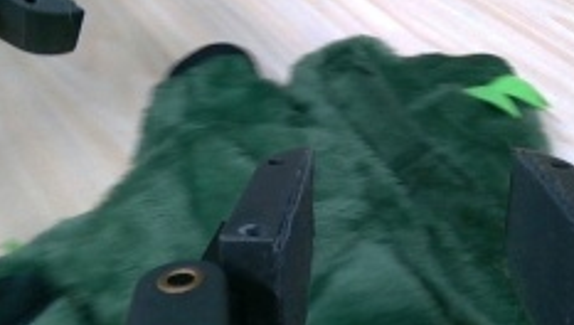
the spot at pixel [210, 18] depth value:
29.1 cm
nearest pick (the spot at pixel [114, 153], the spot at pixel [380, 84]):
The spot at pixel [380, 84]
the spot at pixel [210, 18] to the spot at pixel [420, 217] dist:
17.4 cm
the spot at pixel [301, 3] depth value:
28.6 cm
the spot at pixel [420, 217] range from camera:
17.1 cm
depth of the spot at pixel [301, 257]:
8.5 cm
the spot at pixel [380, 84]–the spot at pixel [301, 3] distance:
10.4 cm
